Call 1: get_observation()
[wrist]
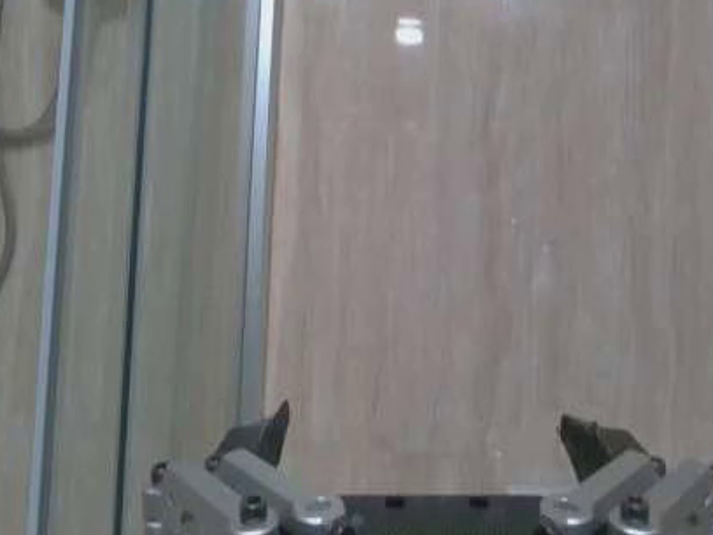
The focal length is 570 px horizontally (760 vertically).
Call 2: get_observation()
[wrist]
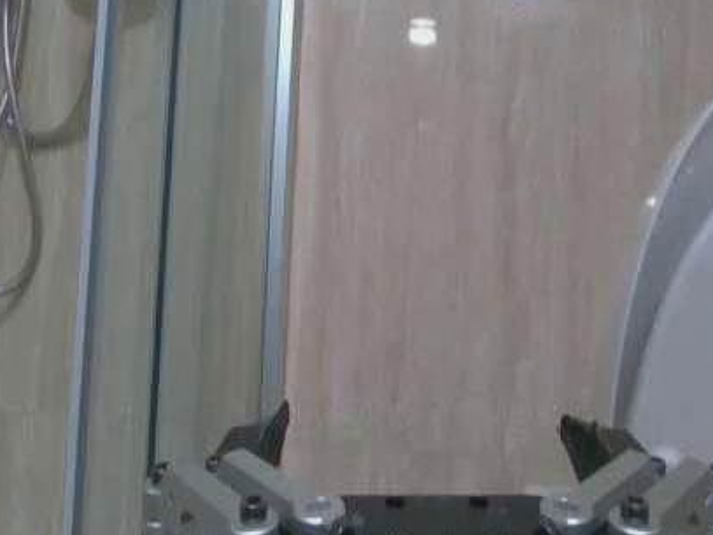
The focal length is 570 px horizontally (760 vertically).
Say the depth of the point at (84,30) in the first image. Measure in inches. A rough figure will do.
about 19 inches

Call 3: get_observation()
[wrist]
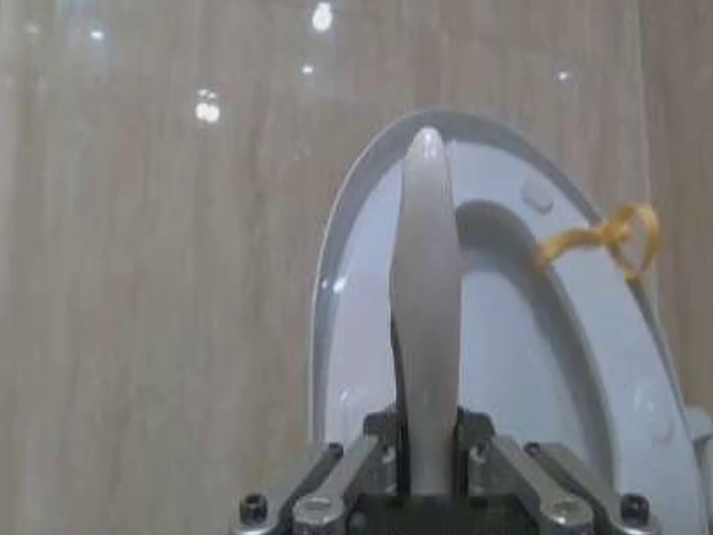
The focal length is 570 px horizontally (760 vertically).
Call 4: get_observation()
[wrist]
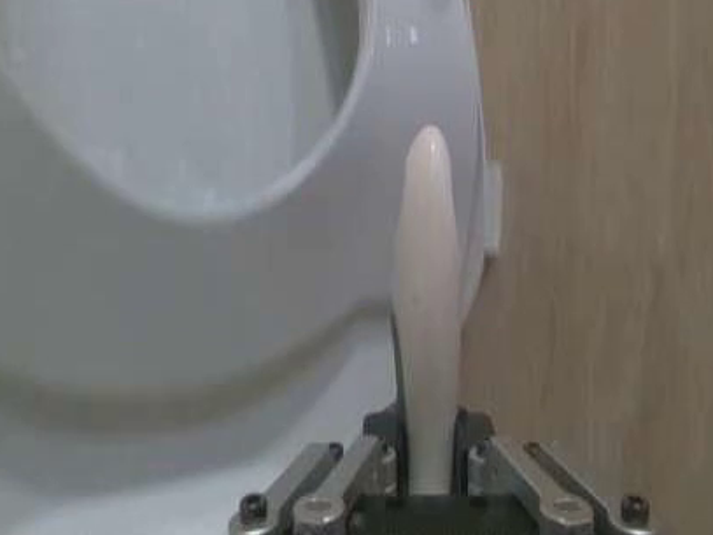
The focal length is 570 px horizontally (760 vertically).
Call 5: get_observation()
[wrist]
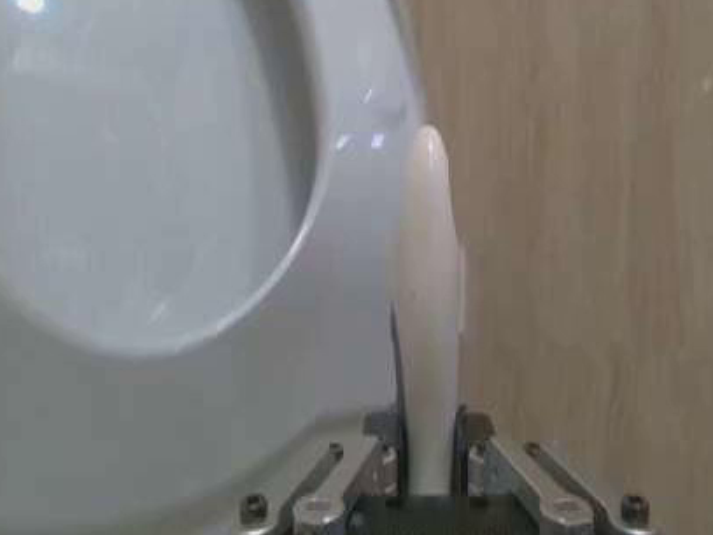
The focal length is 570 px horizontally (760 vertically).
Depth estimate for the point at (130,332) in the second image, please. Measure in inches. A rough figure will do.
about 19 inches

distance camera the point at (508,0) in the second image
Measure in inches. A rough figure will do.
about 36 inches

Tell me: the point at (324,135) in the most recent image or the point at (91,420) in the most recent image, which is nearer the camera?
the point at (91,420) in the most recent image

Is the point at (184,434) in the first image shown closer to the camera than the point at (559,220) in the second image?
yes

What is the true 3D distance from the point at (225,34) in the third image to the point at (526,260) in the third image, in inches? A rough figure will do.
about 21 inches

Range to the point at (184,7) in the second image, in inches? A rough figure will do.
about 22 inches

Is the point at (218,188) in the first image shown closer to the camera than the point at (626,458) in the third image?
no

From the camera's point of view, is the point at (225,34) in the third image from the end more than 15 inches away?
yes

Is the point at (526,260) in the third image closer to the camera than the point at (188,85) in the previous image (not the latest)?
no

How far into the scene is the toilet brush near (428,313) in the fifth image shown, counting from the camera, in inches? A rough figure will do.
about 7 inches

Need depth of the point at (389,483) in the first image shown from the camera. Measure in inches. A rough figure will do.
about 33 inches

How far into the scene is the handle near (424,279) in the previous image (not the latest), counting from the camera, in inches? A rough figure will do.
about 7 inches

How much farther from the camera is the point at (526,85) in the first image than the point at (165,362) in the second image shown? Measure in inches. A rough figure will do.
14 inches

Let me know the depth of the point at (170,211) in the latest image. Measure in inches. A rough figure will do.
about 13 inches

